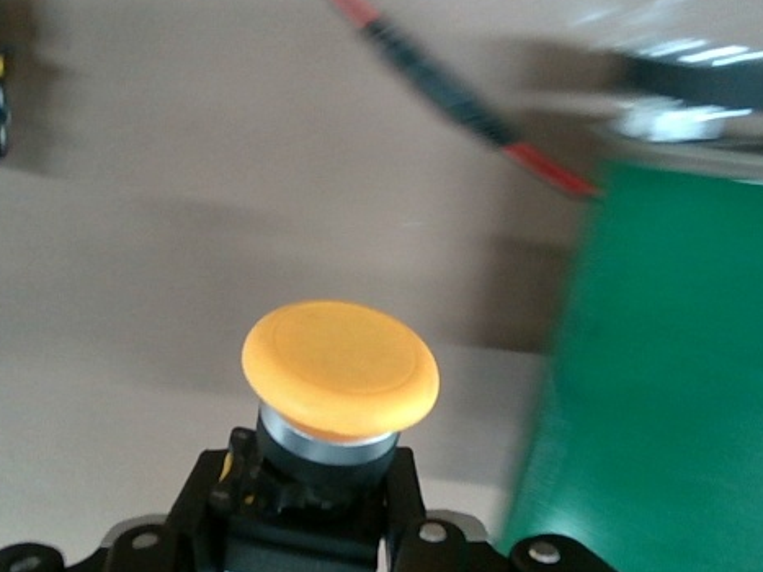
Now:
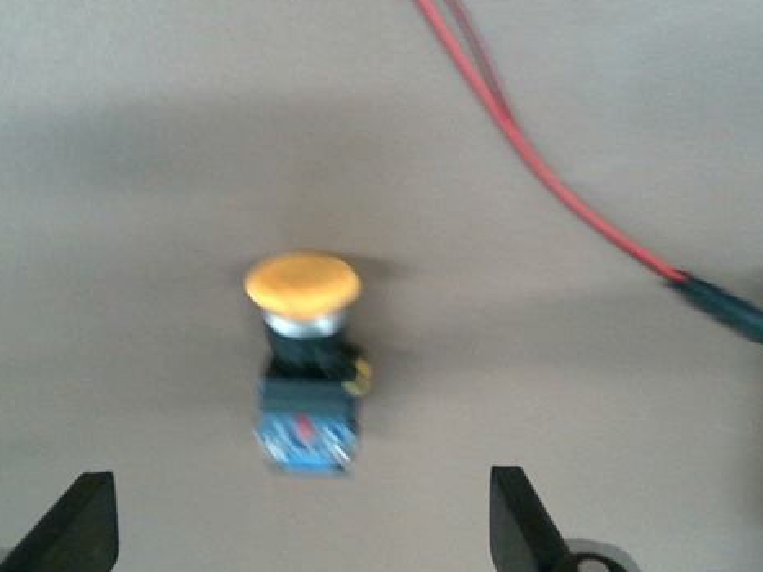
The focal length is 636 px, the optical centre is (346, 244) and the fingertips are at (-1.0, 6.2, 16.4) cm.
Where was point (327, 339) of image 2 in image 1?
out of view
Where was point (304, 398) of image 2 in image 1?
out of view
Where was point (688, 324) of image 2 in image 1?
[377, 87]
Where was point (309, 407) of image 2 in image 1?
out of view
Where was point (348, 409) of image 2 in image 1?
out of view
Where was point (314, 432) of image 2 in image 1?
out of view
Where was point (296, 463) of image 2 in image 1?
out of view
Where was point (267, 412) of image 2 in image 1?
out of view
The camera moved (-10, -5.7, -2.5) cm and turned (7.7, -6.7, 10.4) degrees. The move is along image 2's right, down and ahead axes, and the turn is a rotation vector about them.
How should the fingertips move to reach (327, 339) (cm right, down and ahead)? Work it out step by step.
Same point in image 1: out of view, so can't triangulate
Estimated depth: about 22.4 cm
Right of the camera = (x - centre x) * depth / focal length = (327 - 346) * 22.4 / 636 = -0.7 cm
Down from the camera = (y - centre y) * depth / focal length = (339 - 244) * 22.4 / 636 = 3.3 cm
From the fingertips = (right, down, depth) - fingertips = (-0.7, 3.3, 22.4) - (-1.0, 6.2, 16.4) = (0.3, -2.9, 6.0) cm
Would closing now pinch that exact spot? no
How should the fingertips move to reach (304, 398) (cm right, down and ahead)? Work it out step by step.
Same point in image 1: out of view, so can't triangulate
Estimated depth: about 22.8 cm
Right of the camera = (x - centre x) * depth / focal length = (304 - 346) * 22.8 / 636 = -1.5 cm
Down from the camera = (y - centre y) * depth / focal length = (398 - 244) * 22.8 / 636 = 5.5 cm
From the fingertips = (right, down, depth) - fingertips = (-1.5, 5.5, 22.8) - (-1.0, 6.2, 16.4) = (-0.5, -0.7, 6.4) cm
Would closing now pinch that exact spot? no
